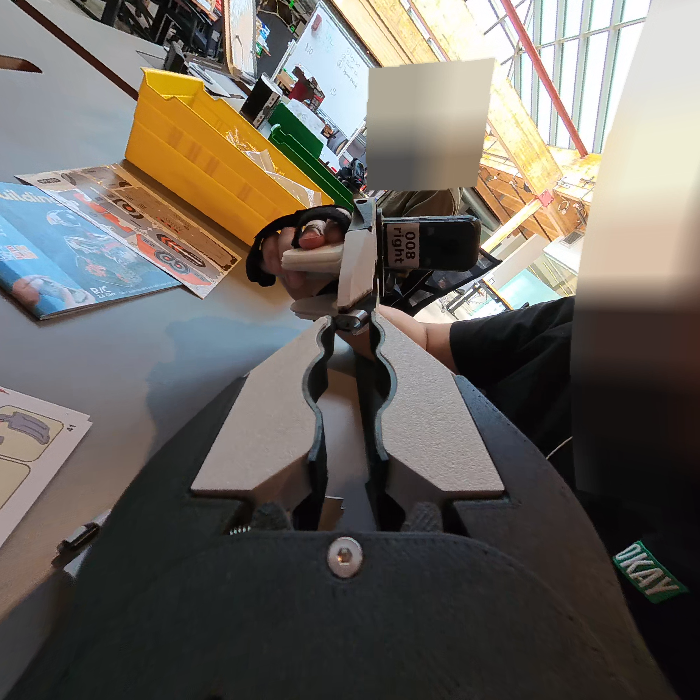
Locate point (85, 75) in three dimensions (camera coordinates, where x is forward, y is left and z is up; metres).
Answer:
(0.448, 0.389, 0.406)

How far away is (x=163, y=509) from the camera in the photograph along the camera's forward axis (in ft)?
0.20

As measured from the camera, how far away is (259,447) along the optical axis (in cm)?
7.4

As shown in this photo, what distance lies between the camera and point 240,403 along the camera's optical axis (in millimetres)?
86

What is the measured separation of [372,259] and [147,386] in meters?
0.18

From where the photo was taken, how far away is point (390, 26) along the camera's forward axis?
4790mm

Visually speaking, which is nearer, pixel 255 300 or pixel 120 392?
pixel 120 392

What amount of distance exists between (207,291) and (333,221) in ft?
0.62

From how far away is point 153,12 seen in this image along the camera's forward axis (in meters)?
3.50

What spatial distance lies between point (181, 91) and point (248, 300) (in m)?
0.34

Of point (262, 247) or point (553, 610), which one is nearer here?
point (553, 610)

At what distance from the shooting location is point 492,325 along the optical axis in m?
0.42

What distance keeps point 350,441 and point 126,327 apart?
22.6 centimetres

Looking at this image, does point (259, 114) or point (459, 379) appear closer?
point (459, 379)

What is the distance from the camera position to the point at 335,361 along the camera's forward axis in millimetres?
418

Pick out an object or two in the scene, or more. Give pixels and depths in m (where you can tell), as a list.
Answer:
- yellow bin [211,154]: 0.376 m
- instruction sheet [26,445]: 0.155 m
- sticker sheet [148,225]: 0.325 m
- green bin [298,149]
- blue booklet [69,256]: 0.235 m

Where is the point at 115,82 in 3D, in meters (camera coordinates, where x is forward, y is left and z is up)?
(0.551, 0.424, 0.487)

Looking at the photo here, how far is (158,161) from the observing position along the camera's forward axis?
1.250 ft
